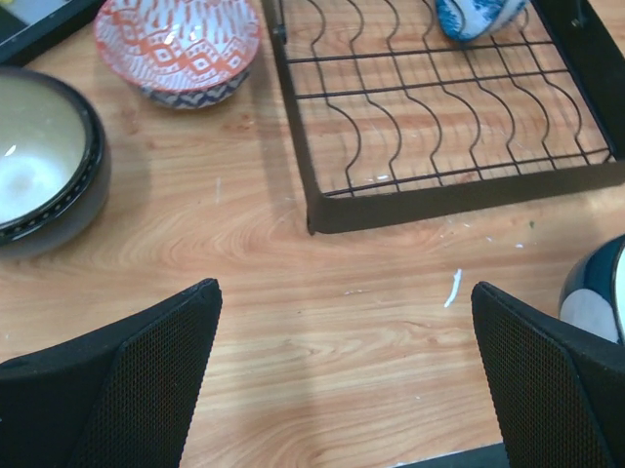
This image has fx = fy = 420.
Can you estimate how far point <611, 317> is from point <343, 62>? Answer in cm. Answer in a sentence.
The straight-line distance between point <343, 62> and point <611, 317> is 30.5cm.
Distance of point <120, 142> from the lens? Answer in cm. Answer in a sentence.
Along the camera's viewing axis, point <120, 142> is 34.1cm out.
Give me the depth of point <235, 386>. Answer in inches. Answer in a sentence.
From the lens, point <235, 386> is about 10.9in away.
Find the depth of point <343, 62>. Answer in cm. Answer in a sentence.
From the lens, point <343, 62> is about 39.1cm away.
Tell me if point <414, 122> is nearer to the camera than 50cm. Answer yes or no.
yes
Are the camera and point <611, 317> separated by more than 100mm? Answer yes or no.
yes
